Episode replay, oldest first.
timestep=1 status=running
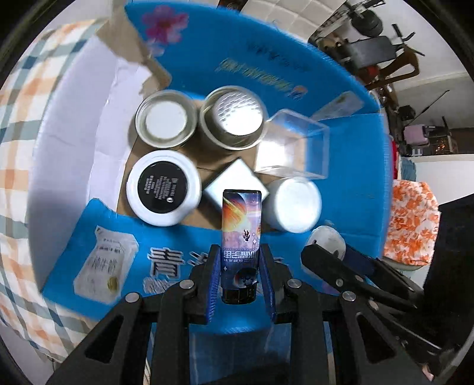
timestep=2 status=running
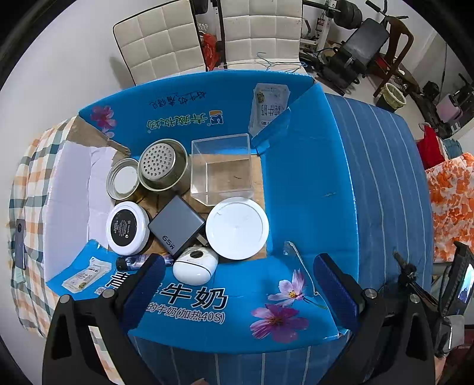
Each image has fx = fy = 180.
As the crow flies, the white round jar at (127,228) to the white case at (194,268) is 104 mm.
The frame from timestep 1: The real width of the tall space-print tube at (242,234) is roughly 22 mm.
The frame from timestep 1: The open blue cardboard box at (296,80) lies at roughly 161 mm from the camera.
